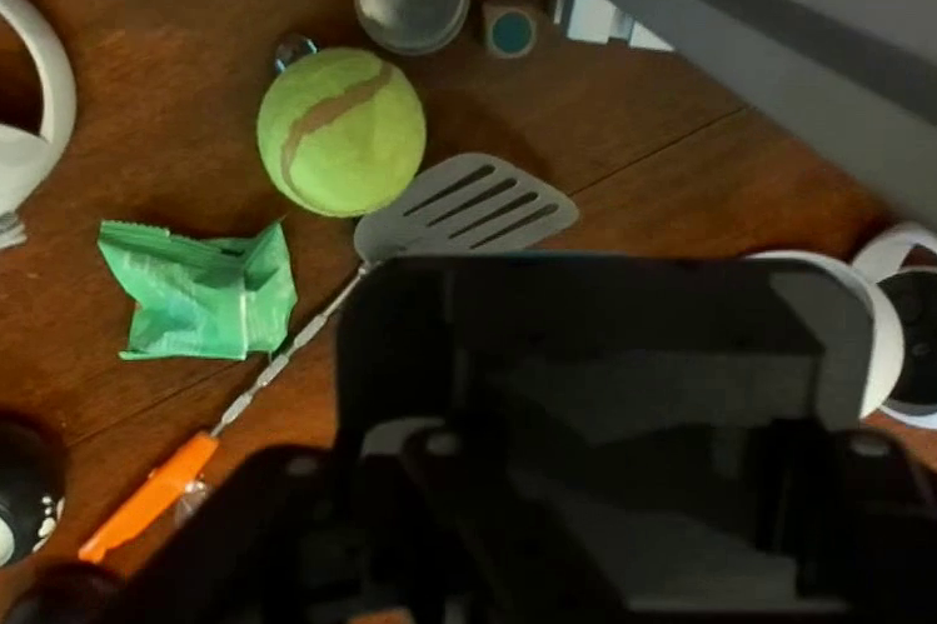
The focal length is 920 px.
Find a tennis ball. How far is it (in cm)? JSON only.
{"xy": [339, 113], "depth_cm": 32.0}
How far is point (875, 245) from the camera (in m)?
0.422
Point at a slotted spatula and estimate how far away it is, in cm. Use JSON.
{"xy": [472, 206], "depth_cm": 37.6}
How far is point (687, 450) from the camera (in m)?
0.139
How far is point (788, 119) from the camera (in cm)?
18.7
